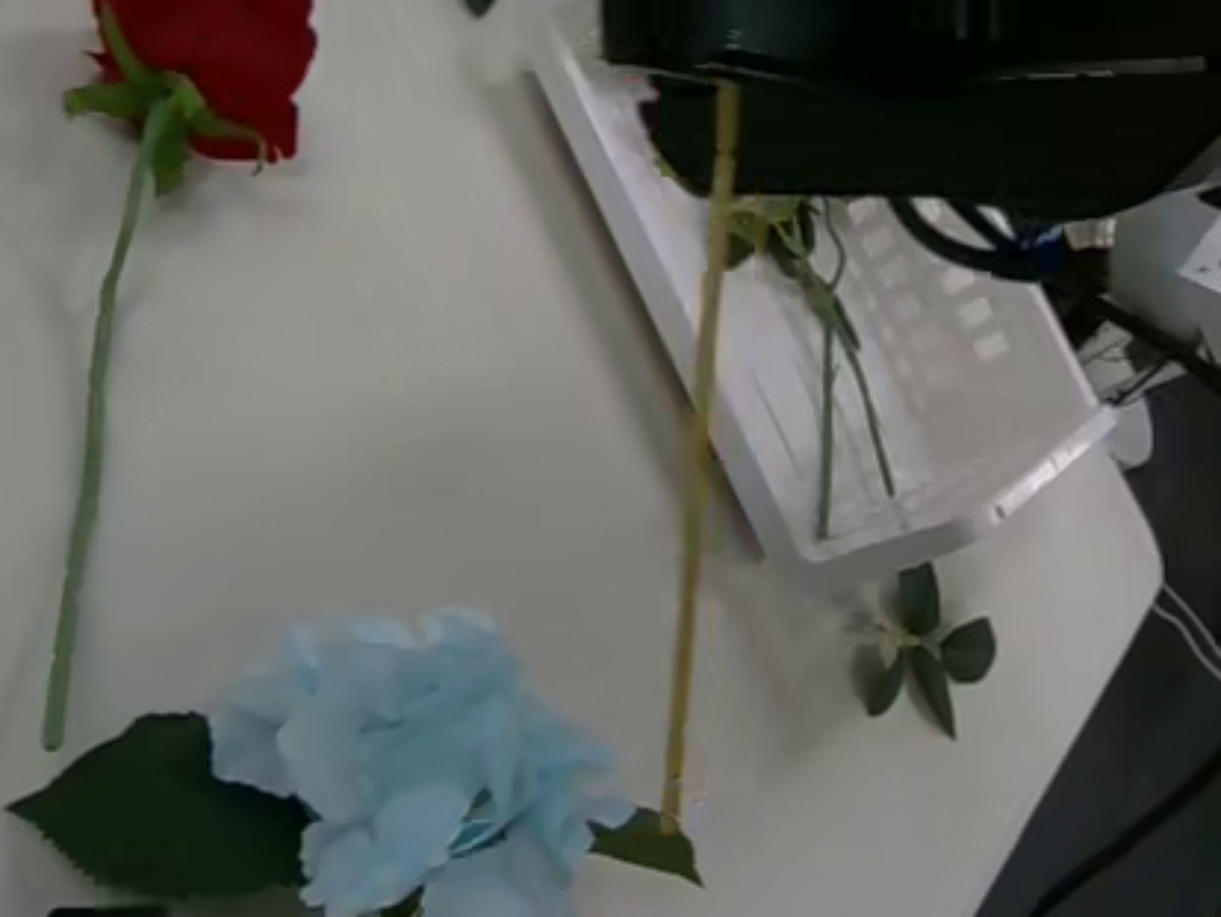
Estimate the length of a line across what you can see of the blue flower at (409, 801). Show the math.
True size ≈ 8.8 cm
Edge pixels: (305, 897), (529, 691)
Apparent size = √((529 − 305)² + (897 − 691)²) = 304 px
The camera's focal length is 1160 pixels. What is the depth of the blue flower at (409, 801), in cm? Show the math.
Depth = focal length × true size ÷ apparent size = 1160 × 8.8 ÷ 304 = 33.6 cm
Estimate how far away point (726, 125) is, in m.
0.190
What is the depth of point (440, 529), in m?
0.490
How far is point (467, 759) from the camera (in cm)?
34.3
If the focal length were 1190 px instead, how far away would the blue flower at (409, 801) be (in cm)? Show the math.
Depth = focal length × true size ÷ apparent size = 1190 × 8.8 ÷ 304 = 34.4 cm
